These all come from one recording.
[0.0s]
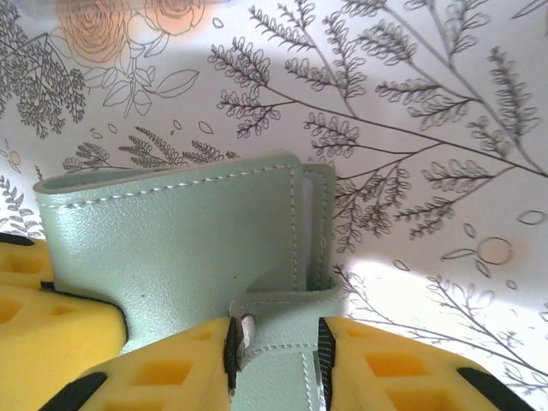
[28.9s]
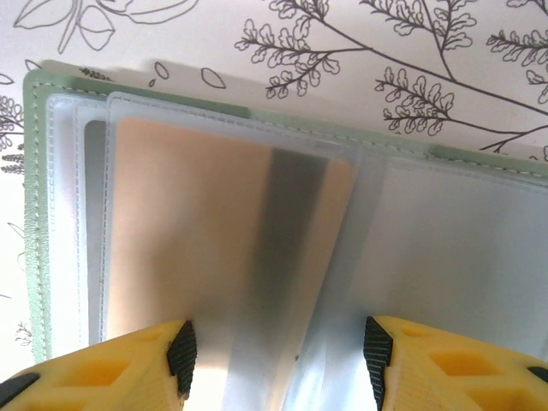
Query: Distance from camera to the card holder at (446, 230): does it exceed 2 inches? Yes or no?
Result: yes
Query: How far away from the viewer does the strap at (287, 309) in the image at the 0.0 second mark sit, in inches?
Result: 3.7 inches
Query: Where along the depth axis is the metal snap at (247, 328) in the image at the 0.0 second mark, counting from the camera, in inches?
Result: 3.6 inches
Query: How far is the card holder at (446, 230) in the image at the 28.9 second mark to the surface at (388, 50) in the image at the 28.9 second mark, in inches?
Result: 1.8 inches
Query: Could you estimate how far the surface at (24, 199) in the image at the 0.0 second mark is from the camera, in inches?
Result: 7.0 inches
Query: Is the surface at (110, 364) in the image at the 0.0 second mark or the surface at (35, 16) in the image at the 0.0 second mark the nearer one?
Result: the surface at (110, 364) in the image at the 0.0 second mark
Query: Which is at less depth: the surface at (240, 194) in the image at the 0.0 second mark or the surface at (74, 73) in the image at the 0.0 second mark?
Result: the surface at (240, 194) in the image at the 0.0 second mark
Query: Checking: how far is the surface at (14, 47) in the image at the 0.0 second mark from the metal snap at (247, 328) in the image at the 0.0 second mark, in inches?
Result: 6.7 inches
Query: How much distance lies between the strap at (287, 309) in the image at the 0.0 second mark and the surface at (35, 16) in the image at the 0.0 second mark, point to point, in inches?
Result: 6.6 inches
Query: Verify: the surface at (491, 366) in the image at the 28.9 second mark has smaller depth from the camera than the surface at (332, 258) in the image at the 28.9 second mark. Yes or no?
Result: yes
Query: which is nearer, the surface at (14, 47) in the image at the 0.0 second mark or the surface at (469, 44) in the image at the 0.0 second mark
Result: the surface at (469, 44) in the image at the 0.0 second mark
